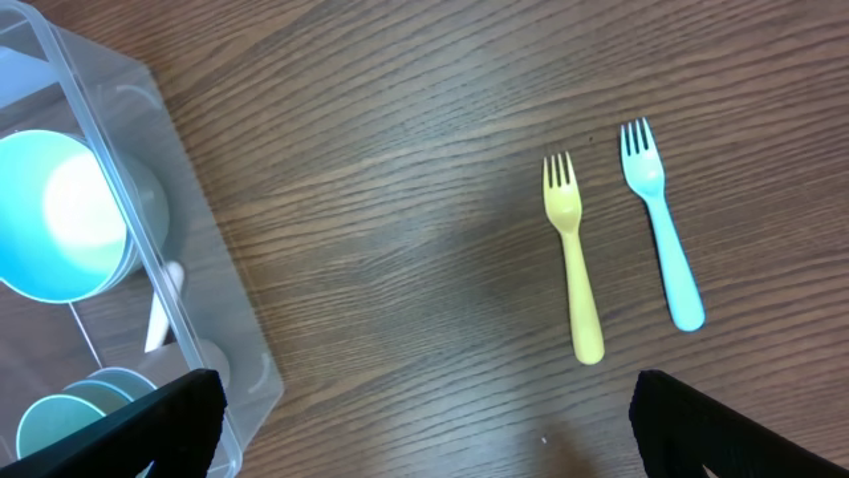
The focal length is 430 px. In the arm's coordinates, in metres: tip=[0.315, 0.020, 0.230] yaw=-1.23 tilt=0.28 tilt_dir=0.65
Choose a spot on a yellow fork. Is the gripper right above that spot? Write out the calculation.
Yellow fork: at (573, 266)
Where the gripper would land: (449, 234)
Error right in the image ≈ 0.091 m
Error up in the image ≈ -0.019 m
Image right, in the arm's axes = (cos(yaw), sin(yaw)) = (cos(-1.23), sin(-1.23)) = (0.334, -0.942)
Image up, in the arm's axes = (-sin(yaw), cos(yaw)) = (0.942, 0.334)
Move = error right × image right + error up × image up = 0.091 × (0.334, -0.942) + (-0.019) × (0.942, 0.334) = (0.012, -0.092) m
Goal = tip + move = (0.315, 0.020) + (0.012, -0.092) = (0.327, -0.072) m
Distance to move = √(0.012² + (-0.092)²) = 0.093 m
Lined up (within 0.02 m)? 0.093 ≥ 0.02, so no
